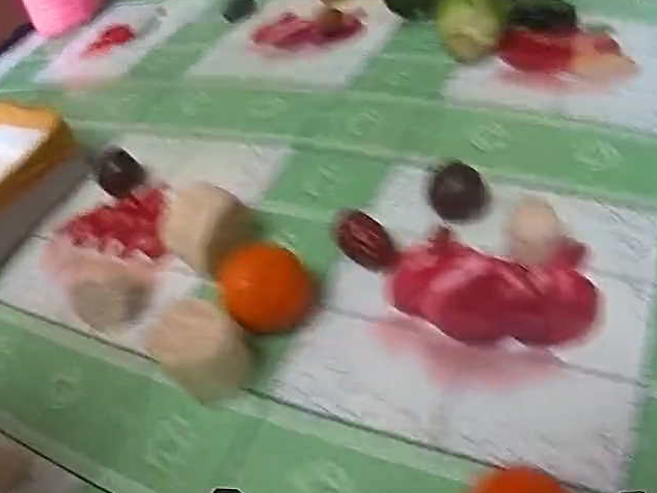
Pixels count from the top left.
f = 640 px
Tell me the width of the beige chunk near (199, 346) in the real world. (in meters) approximately 0.040 meters
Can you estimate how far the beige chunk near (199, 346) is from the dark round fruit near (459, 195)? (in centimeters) approximately 12.7 centimeters
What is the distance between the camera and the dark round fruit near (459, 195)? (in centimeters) approximately 27.3 centimeters
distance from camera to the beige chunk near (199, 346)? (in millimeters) approximately 219 millimeters
